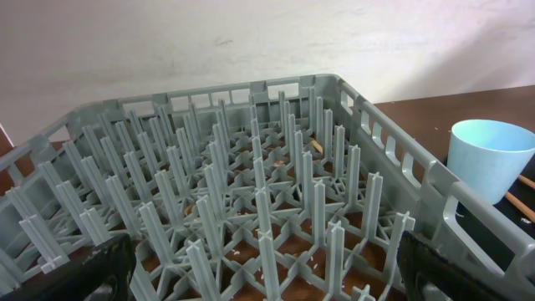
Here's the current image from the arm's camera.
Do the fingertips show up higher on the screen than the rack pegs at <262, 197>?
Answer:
No
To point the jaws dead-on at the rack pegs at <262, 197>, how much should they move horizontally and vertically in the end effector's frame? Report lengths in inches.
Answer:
left by 0.2, down by 3.3
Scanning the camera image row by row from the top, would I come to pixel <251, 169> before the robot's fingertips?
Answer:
Yes
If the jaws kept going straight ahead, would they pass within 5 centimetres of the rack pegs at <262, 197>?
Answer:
No
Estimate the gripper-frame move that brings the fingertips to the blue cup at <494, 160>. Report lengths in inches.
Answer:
right by 9.2, down by 2.3, forward by 6.9
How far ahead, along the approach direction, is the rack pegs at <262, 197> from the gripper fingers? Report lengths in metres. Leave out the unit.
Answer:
0.144
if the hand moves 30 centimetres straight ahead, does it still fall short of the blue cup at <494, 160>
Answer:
No
